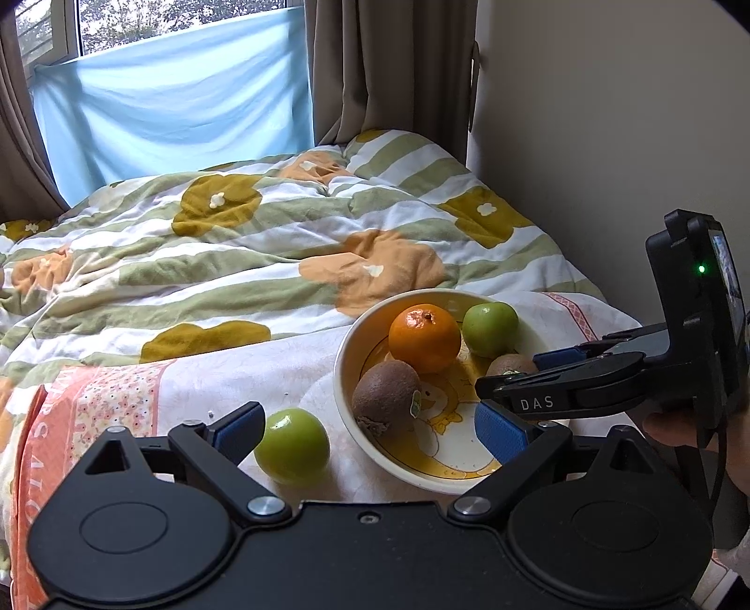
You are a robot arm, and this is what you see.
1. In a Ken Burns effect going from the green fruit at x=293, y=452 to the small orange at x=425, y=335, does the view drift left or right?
right
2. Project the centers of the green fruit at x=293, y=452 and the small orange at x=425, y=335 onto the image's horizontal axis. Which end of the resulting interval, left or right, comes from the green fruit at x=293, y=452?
left
